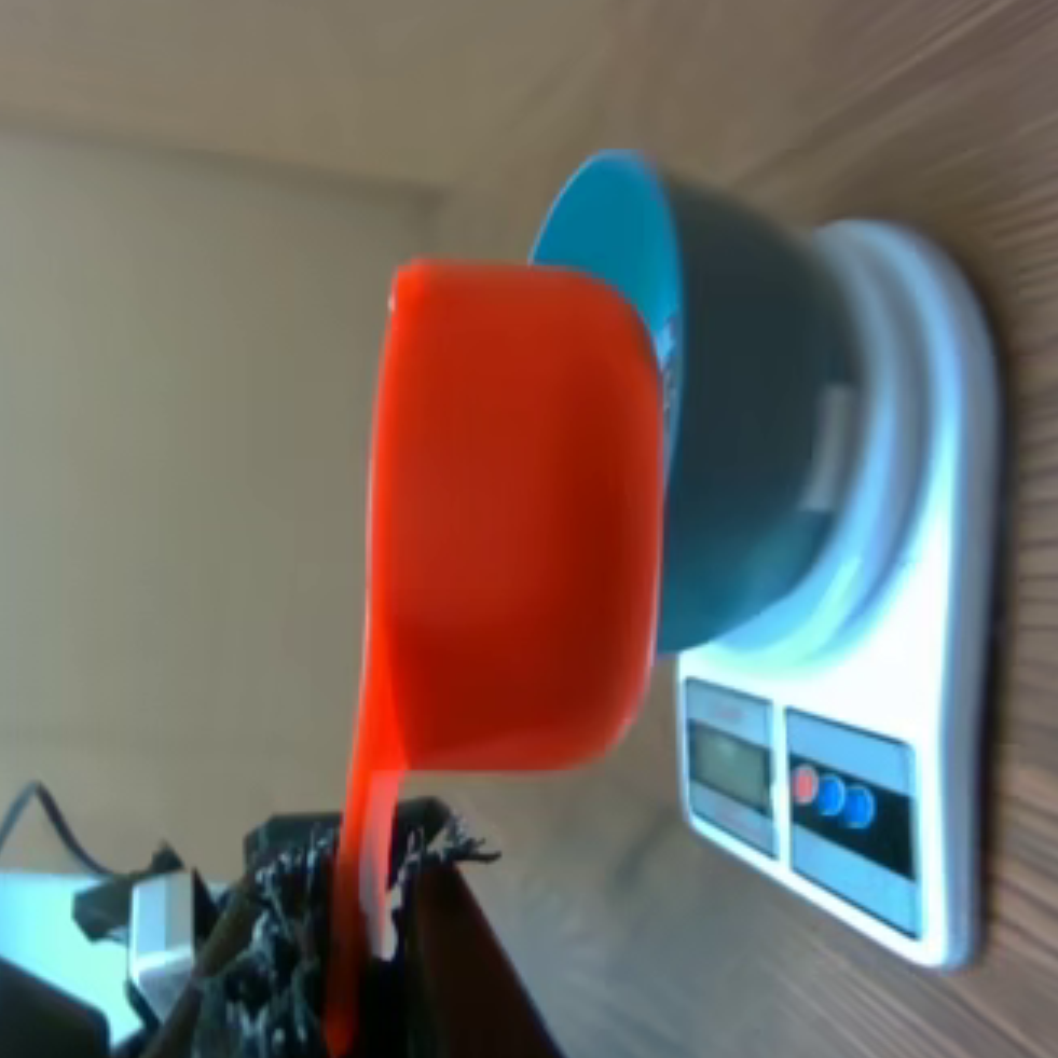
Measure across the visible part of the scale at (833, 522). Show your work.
Real size ≈ 21.3 cm
Opposite edges: (739, 209), (941, 965)
Size in pixels = √((941 − 739)² + (965 − 209)²) = 783 px
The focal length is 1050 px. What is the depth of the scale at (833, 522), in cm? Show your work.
Depth = focal length × real size ÷ size in pixels = 1050 × 21.3 ÷ 783 = 28.6 cm
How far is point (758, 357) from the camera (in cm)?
27.2
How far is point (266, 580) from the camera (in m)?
1.143
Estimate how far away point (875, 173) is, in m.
0.360
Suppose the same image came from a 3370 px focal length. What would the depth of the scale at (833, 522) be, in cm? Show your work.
Depth = focal length × real size ÷ size in pixels = 3370 × 21.3 ÷ 783 = 91.7 cm
